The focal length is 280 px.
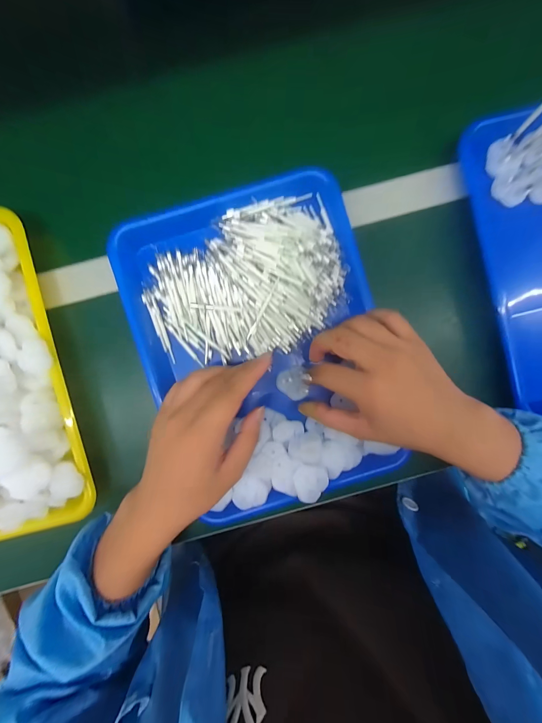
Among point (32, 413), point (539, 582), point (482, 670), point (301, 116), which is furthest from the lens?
point (301, 116)

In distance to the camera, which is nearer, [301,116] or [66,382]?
[66,382]

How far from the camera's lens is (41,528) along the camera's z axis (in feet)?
0.903

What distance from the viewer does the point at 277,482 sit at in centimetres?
28.5

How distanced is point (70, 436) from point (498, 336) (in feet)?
1.571

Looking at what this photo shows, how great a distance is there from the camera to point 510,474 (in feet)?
0.752

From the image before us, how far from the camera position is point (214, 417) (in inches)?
8.51

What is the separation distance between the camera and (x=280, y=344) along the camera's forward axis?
1.009 feet

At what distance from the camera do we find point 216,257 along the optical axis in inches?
11.57

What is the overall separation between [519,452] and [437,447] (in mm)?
68

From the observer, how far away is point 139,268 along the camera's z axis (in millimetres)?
297

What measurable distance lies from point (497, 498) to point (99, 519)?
372 millimetres

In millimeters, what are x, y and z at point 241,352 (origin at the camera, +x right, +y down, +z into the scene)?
(-33, -10, 309)

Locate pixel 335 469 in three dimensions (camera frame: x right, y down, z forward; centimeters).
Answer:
(6.8, 11.3, 28.9)

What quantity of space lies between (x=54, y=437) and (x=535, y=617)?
1.449 feet

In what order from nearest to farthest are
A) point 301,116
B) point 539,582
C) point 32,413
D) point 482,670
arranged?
point 482,670, point 539,582, point 32,413, point 301,116

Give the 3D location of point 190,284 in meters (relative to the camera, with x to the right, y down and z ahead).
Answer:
(-0.086, -0.081, 0.292)

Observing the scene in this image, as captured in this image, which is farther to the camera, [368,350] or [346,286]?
[346,286]

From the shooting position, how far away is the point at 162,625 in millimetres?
268

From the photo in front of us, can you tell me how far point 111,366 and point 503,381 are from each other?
45.6cm

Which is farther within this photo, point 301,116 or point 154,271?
point 301,116

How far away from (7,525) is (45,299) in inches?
9.29

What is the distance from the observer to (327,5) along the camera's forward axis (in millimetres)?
541
